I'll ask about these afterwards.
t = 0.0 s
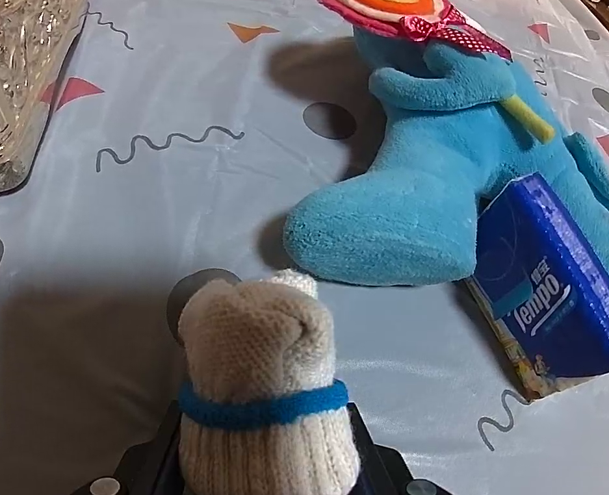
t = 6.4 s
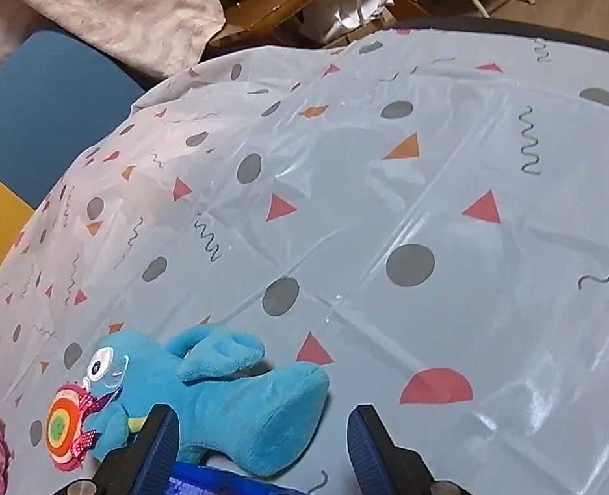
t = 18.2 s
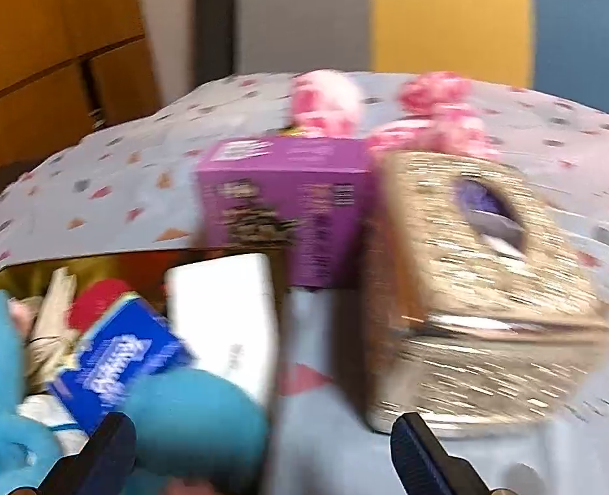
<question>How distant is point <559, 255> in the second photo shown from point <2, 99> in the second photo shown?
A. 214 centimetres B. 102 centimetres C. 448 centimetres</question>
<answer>B. 102 centimetres</answer>
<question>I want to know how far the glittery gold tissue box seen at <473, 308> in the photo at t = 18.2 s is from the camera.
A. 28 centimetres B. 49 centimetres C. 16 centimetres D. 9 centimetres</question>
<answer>C. 16 centimetres</answer>
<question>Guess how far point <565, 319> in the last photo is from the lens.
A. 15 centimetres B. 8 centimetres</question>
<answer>A. 15 centimetres</answer>
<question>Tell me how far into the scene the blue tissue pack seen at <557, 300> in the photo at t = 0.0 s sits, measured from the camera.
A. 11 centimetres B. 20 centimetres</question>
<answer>A. 11 centimetres</answer>
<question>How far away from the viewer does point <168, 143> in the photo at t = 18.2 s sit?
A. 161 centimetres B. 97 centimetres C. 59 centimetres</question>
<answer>C. 59 centimetres</answer>
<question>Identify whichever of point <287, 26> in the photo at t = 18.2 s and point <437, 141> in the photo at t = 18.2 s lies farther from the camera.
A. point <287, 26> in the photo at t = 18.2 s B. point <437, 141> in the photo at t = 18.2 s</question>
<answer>A. point <287, 26> in the photo at t = 18.2 s</answer>
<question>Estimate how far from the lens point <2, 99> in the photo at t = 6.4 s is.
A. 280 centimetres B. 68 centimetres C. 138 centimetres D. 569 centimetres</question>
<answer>B. 68 centimetres</answer>
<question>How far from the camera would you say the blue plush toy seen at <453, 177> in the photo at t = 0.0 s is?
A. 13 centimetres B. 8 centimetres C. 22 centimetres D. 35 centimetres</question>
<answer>A. 13 centimetres</answer>
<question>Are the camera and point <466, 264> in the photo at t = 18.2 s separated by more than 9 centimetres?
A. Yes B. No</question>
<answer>A. Yes</answer>
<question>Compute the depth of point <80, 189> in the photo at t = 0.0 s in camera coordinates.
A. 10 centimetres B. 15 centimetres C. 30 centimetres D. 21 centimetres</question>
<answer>B. 15 centimetres</answer>
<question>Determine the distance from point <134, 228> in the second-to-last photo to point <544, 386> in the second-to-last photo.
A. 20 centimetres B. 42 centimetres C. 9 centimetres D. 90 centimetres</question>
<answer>B. 42 centimetres</answer>
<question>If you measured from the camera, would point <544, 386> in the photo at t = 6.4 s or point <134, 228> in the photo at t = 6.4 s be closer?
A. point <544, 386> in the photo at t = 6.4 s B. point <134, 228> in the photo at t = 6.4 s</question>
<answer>A. point <544, 386> in the photo at t = 6.4 s</answer>
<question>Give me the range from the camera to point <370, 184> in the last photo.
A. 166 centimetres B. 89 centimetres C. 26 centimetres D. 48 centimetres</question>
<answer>C. 26 centimetres</answer>
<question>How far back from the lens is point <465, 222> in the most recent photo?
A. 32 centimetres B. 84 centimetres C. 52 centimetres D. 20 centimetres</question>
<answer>D. 20 centimetres</answer>
